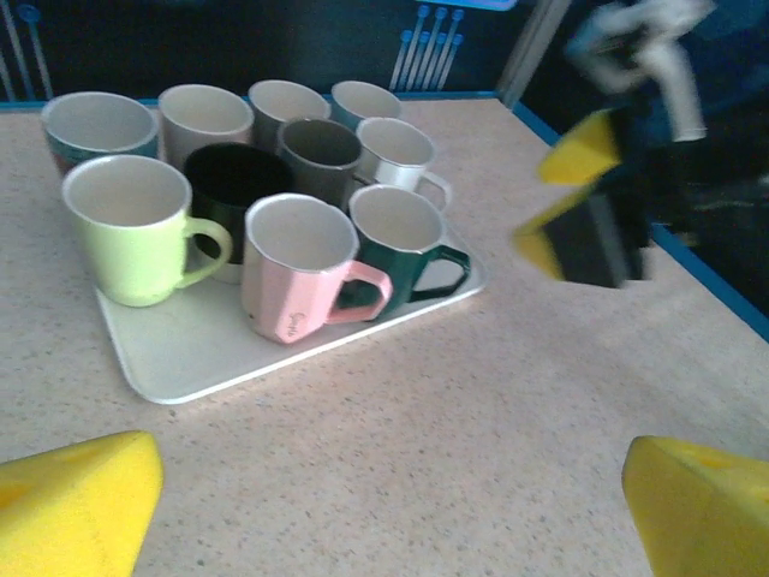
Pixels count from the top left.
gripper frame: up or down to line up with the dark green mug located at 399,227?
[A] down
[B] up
A
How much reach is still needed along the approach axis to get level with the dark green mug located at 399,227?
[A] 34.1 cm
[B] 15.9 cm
A
